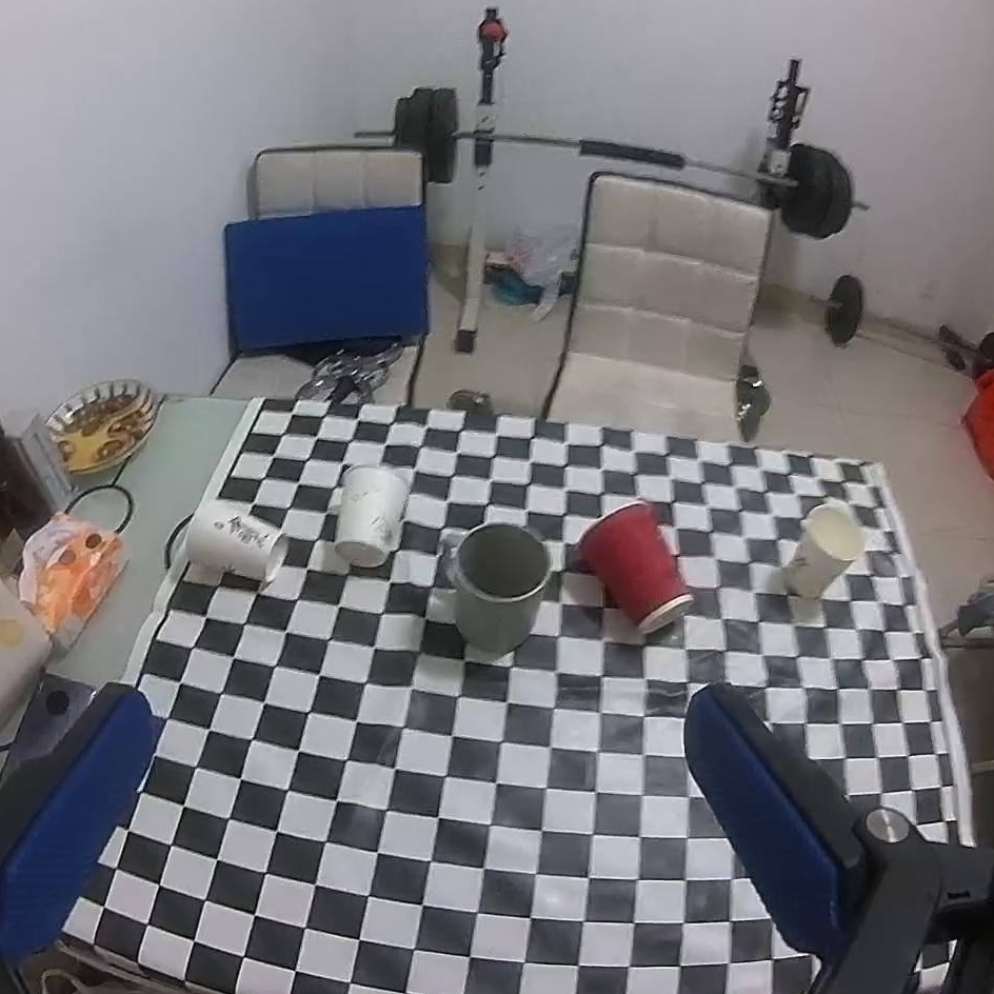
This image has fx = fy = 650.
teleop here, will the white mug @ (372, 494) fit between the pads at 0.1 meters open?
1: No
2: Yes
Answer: 2
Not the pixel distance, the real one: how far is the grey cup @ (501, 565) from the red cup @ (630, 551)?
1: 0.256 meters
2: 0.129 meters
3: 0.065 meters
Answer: 2
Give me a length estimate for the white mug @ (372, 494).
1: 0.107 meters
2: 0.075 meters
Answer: 1
